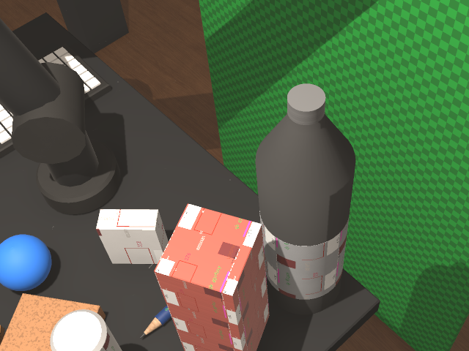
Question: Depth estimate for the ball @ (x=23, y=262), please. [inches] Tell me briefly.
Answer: Approximately 28.3 inches.

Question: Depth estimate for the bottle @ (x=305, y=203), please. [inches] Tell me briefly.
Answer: Approximately 21.1 inches.

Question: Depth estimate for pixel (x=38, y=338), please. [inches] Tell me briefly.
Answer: Approximately 27.4 inches.

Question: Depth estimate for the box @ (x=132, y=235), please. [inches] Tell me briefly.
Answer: Approximately 28.4 inches.

